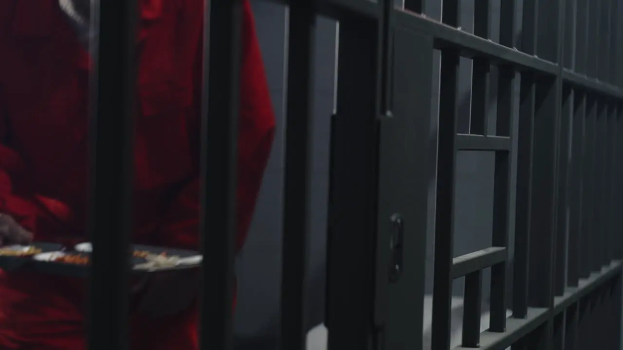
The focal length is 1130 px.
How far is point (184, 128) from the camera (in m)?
2.166
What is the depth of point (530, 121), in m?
2.235
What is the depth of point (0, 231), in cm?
206.8
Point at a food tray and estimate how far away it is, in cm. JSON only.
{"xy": [137, 259], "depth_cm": 191.1}
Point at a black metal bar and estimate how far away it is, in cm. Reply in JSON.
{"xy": [502, 199], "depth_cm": 209.8}
